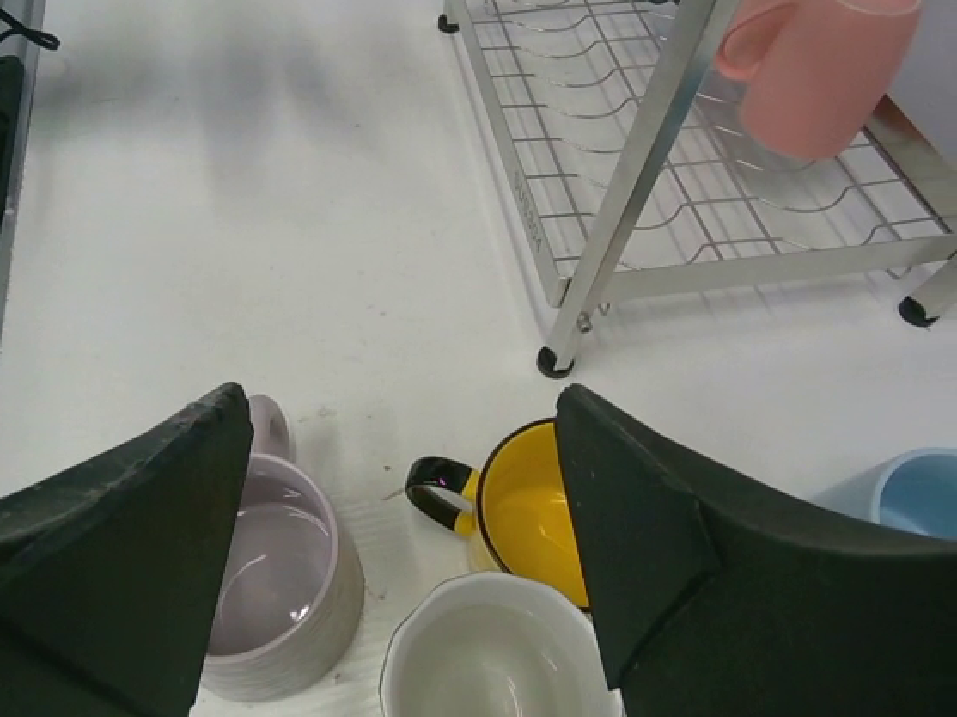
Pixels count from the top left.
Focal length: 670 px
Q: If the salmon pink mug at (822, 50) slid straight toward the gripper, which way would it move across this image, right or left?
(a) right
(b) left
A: (b)
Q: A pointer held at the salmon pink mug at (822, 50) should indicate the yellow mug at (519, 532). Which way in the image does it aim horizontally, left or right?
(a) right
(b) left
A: (b)
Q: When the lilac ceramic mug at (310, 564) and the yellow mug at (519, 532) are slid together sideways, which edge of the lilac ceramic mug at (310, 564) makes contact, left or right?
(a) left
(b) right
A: (b)
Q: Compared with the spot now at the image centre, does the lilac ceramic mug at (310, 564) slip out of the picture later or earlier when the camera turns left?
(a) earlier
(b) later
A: (b)
